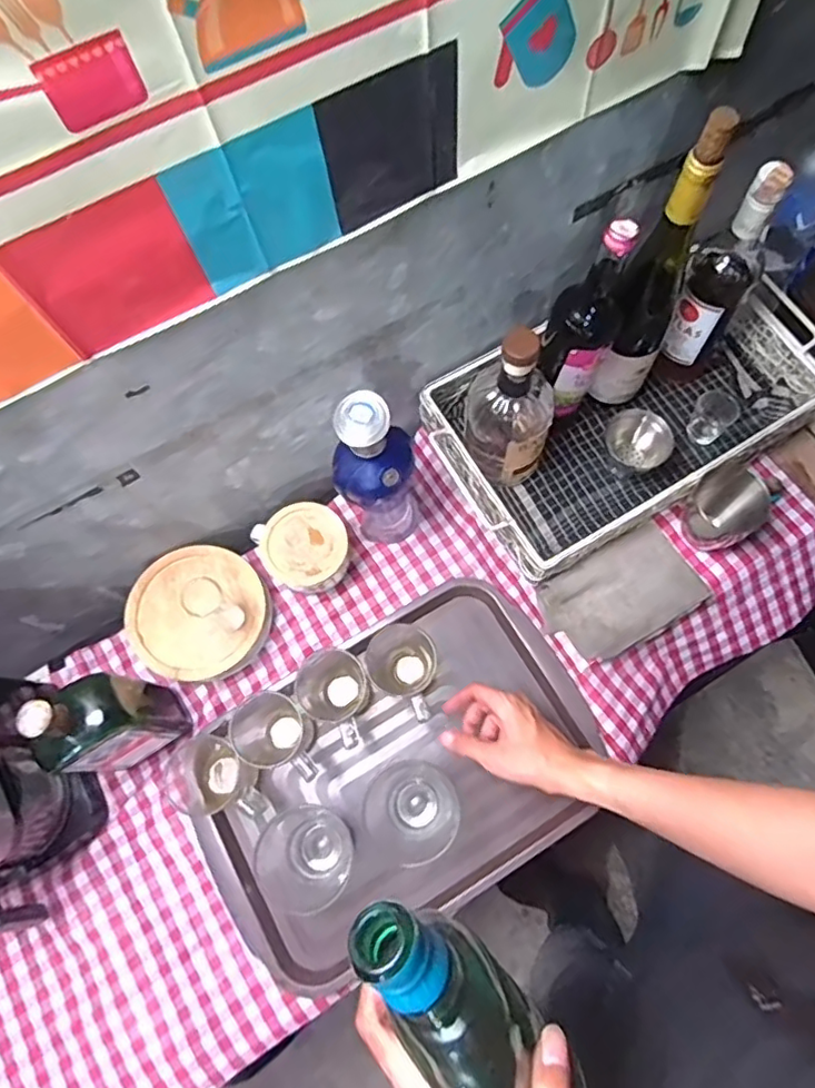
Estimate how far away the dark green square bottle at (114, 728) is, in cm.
62.2
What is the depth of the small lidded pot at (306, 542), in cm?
75.3
